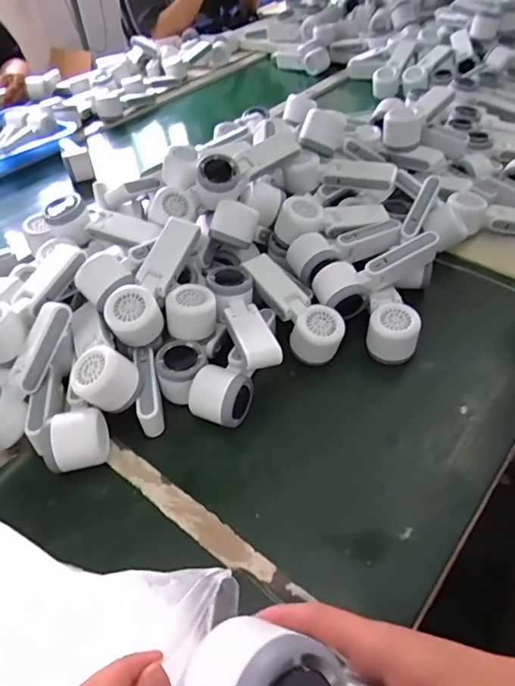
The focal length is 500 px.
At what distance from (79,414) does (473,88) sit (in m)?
1.058

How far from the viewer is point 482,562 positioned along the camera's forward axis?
1023 millimetres

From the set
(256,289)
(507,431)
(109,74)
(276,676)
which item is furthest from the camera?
(109,74)

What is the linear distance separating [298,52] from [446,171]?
0.793 metres

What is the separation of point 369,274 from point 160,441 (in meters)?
0.318

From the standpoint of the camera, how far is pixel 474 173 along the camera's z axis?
2.686 feet

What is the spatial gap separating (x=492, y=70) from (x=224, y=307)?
90.2 centimetres

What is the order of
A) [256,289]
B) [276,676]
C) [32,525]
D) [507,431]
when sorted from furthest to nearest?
[256,289] → [507,431] → [32,525] → [276,676]

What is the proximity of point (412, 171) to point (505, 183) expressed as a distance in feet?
0.474

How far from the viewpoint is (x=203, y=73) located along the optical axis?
1448mm

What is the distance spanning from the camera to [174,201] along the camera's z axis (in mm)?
667

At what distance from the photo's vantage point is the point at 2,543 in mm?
417

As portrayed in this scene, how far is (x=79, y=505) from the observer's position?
0.496m

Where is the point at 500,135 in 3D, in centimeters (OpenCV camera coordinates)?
(46.3, -39.6, 94.6)

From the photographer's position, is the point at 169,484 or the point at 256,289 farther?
the point at 256,289

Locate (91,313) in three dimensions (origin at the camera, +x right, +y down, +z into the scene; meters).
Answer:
(-0.198, -0.036, 0.590)

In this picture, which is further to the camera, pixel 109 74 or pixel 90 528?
pixel 109 74

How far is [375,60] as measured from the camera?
49.22 inches

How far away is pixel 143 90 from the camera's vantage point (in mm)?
1302

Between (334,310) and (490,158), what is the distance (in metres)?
0.494

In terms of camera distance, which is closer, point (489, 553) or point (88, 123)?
point (489, 553)

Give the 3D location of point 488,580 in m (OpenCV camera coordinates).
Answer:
(0.475, 0.488, 1.020)

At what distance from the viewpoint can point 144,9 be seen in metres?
1.621
